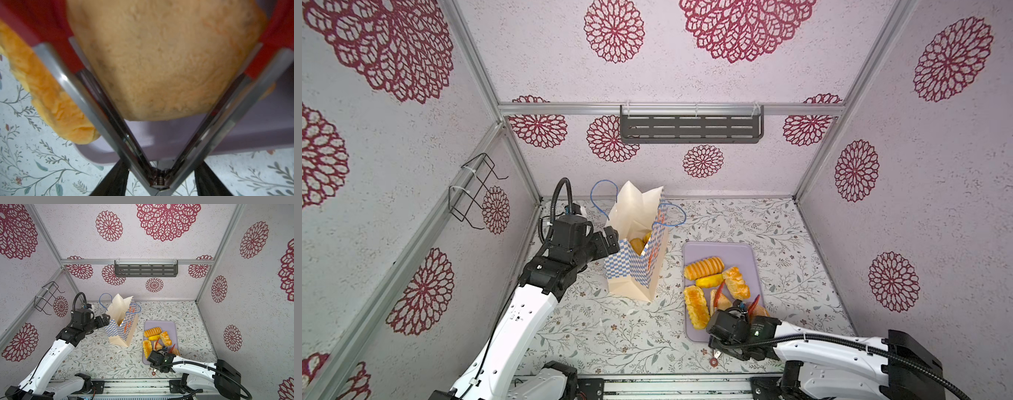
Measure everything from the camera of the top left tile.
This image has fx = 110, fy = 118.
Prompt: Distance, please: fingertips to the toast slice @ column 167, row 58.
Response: The gap is 0.079 m.

